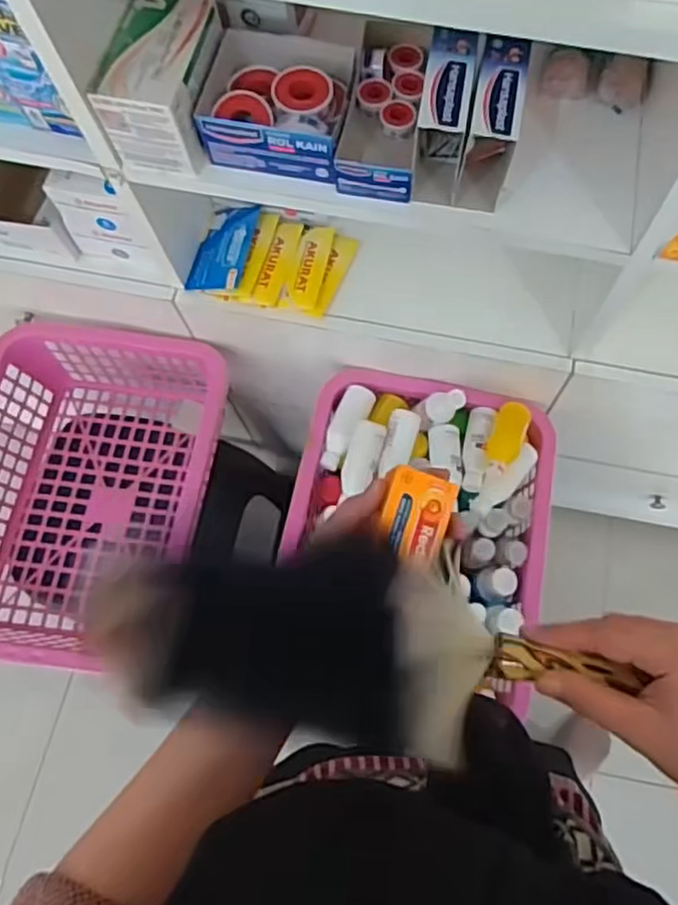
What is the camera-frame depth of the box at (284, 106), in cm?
61.7
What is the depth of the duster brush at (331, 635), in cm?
37.5
